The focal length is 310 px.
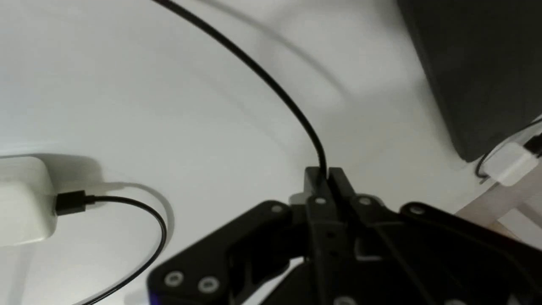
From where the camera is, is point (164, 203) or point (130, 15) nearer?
point (130, 15)

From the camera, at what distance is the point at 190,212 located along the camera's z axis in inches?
9.60

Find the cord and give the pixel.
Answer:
(271, 80)

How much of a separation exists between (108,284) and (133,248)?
0.049 m

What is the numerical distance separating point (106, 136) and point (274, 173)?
0.125 m

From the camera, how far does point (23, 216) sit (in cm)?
15.7

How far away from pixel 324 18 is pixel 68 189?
0.609ft

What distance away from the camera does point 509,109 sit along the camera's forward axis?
1.025 feet

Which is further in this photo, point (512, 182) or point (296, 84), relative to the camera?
point (512, 182)

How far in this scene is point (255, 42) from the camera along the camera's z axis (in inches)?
6.90

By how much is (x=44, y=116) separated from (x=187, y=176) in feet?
0.295

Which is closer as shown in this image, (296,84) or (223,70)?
(223,70)

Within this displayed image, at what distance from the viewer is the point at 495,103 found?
29.4 centimetres

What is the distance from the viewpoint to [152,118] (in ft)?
0.594

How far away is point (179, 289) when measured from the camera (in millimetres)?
81

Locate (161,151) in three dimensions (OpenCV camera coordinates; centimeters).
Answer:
(-7.0, -0.2, 19.8)

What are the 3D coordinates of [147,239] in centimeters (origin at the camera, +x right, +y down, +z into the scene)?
(-9.8, 6.7, 24.5)

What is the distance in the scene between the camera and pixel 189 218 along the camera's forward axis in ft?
0.815
